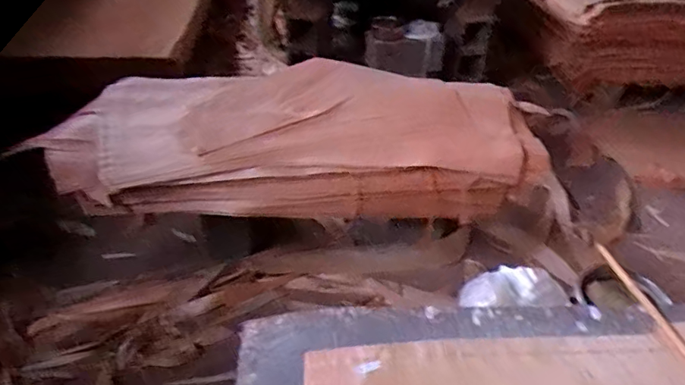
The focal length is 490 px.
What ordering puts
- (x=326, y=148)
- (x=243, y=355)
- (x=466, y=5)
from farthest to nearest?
(x=466, y=5) > (x=326, y=148) > (x=243, y=355)

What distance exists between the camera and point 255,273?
1943mm

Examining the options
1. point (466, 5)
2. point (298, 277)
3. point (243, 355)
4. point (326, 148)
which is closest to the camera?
point (243, 355)

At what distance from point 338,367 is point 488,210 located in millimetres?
1159

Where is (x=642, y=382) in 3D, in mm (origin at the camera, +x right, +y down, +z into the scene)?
(465, 295, 769)

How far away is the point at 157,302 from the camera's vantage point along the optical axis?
181.4cm

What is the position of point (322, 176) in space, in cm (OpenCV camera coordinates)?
(-6.2, -4.9, 155.8)

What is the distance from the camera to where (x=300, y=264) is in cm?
197.9

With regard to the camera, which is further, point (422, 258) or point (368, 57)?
point (368, 57)

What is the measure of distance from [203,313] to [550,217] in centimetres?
153.6

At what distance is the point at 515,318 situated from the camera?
2.820 ft

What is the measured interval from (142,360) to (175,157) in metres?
0.698

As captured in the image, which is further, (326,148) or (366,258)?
(366,258)

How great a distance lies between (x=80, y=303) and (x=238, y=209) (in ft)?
2.370

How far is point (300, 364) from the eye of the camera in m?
0.778

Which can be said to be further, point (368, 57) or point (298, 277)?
point (368, 57)

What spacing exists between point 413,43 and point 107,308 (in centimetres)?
189.1

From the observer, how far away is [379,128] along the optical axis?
160.5 cm

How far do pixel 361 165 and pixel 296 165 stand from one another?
0.675ft

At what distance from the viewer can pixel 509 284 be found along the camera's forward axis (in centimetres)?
95.8

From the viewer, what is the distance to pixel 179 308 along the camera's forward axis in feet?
5.917

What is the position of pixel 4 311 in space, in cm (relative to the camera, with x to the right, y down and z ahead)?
(-118.4, 41.5, 171.6)

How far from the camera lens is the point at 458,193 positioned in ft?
5.451
